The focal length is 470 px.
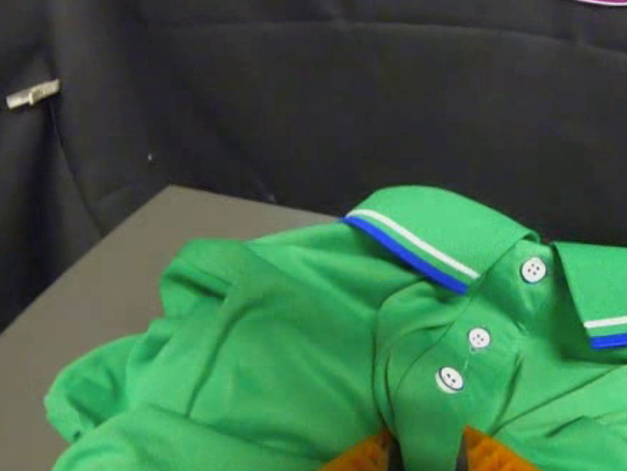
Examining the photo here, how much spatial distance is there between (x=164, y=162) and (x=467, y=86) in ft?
1.883

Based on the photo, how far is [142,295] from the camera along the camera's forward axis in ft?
0.814

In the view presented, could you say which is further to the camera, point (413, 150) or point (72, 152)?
point (72, 152)

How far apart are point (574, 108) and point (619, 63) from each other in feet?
0.314

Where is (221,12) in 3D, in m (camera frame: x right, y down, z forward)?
(-0.156, -0.368, 0.614)

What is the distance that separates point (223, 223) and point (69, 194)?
0.748 meters

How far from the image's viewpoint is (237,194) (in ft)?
2.793

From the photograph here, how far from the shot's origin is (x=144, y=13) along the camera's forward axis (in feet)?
2.140

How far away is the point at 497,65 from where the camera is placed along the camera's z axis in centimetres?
53.8

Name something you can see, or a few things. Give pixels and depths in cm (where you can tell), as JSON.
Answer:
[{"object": "green shirt", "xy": [309, 389]}, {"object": "counter", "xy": [106, 318], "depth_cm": 24.1}]

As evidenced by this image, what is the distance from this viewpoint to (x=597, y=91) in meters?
0.504

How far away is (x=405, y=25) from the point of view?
545mm

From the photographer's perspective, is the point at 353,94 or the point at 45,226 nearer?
the point at 353,94

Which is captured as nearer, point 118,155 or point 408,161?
point 408,161

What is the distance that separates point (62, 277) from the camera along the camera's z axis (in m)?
0.271

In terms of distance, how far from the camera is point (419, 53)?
56.6cm

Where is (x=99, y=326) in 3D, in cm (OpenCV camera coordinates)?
(-12.1, 5.5, 23.7)

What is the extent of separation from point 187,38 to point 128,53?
0.445ft
